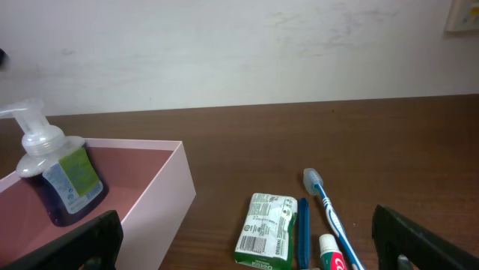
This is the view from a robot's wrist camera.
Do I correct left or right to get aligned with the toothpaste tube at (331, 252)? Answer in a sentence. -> The side of the gripper that the toothpaste tube at (331, 252) is on is the right.
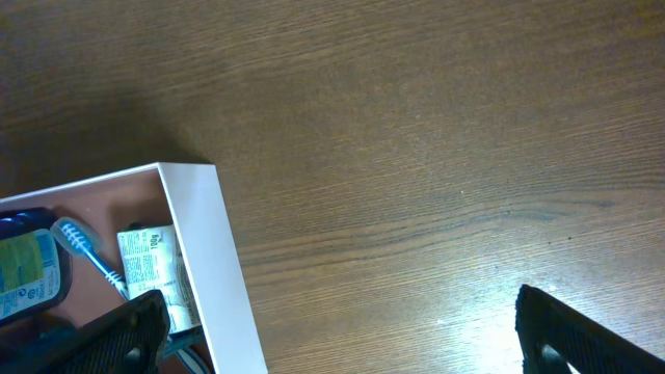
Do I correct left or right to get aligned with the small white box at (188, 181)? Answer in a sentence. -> The side of the gripper that the small white box at (188, 181) is on is the left.
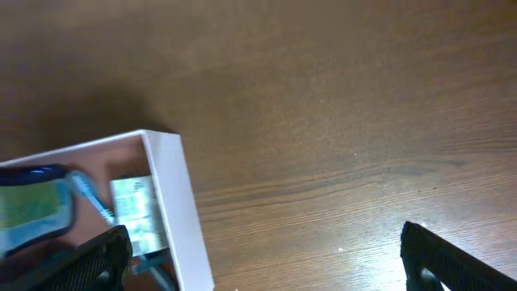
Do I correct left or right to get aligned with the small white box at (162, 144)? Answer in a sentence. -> The side of the gripper that the small white box at (162, 144) is on is the left.
